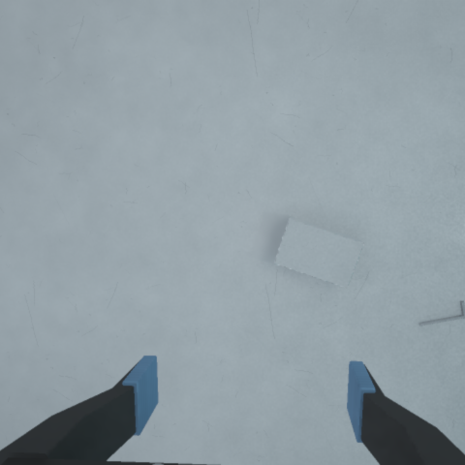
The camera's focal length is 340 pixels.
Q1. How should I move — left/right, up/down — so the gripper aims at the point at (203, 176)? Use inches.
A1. 2.7 inches left and 3.4 inches up

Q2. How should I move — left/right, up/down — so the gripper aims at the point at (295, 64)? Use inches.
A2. 1.0 inches right and 7.7 inches up

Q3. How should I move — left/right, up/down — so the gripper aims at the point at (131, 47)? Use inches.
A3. 5.5 inches left and 8.4 inches up

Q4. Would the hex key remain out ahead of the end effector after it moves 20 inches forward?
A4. no

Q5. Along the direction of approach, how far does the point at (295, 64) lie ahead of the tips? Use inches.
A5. 9.0 inches

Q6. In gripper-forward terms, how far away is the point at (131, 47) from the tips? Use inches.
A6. 9.2 inches

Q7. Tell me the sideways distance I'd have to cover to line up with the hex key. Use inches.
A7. 7.4 inches right

